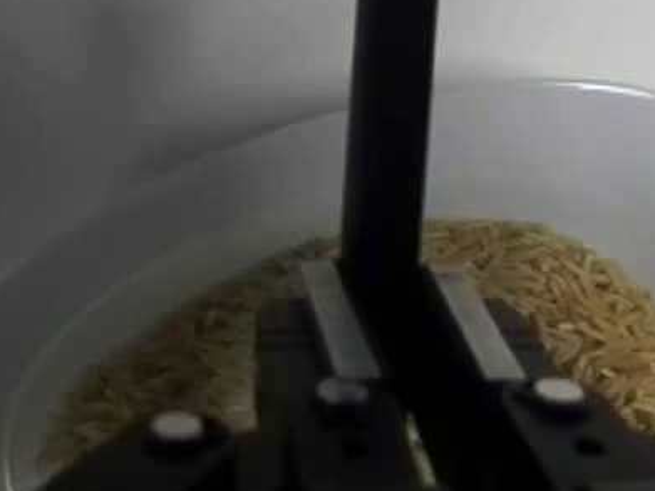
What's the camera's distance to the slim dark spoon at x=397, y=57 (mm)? 157 mm
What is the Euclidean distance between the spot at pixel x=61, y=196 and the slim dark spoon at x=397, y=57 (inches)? 4.9 in
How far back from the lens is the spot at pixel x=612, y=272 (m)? 0.266 m
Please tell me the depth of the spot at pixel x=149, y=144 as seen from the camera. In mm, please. 260 mm
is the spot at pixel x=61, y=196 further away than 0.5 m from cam no
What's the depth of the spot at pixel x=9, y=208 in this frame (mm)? 261 mm
